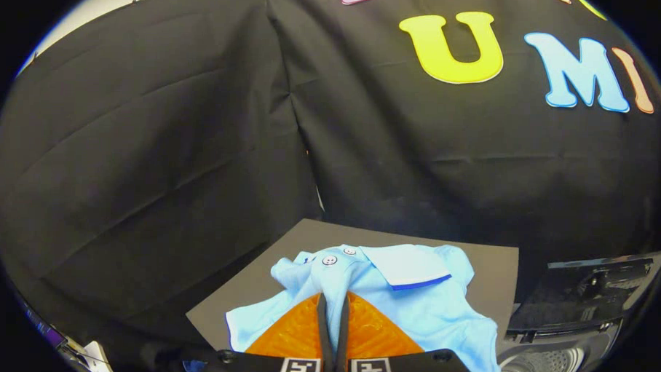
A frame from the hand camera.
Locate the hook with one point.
I'd need a view that shows the hook, and this one doesn't.

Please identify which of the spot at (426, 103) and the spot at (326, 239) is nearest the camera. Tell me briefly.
The spot at (326, 239) is nearer.

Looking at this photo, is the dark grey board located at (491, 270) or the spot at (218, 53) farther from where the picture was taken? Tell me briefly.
It would be the spot at (218, 53).

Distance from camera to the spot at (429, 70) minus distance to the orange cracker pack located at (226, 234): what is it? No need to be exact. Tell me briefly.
This photo doesn't show any orange cracker pack.

